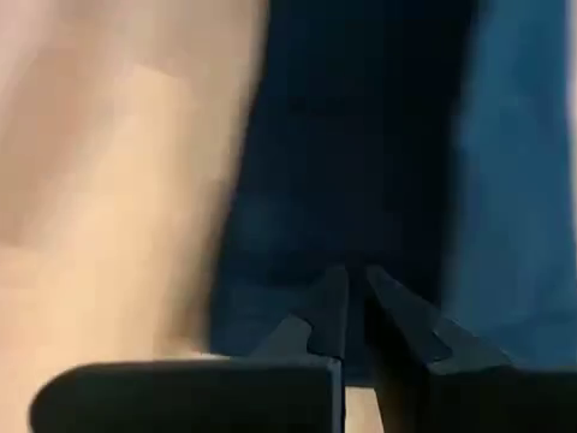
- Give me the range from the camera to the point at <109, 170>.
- ~17.5 centimetres
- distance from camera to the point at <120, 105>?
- ~17.8 centimetres
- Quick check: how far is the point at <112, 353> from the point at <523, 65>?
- ~23.5 centimetres
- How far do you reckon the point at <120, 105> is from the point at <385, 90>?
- ~12.0 centimetres
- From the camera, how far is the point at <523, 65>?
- ~18.9 centimetres
